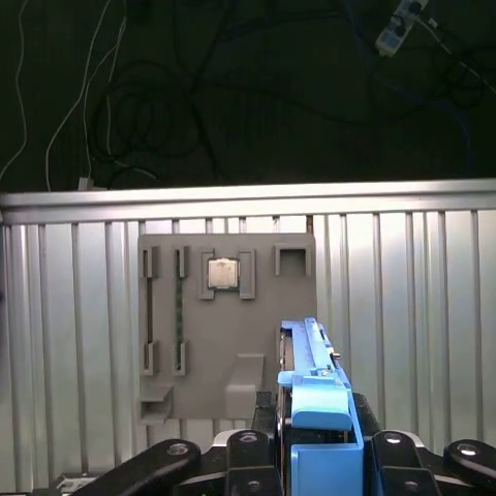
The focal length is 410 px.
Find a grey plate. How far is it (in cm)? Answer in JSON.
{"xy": [185, 361], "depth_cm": 46.0}
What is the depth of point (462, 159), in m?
1.344
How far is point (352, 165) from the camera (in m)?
1.332
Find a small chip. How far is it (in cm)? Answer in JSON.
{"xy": [223, 273], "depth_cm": 46.6}
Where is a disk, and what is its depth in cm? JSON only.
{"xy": [308, 355], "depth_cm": 17.3}
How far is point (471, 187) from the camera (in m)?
0.490
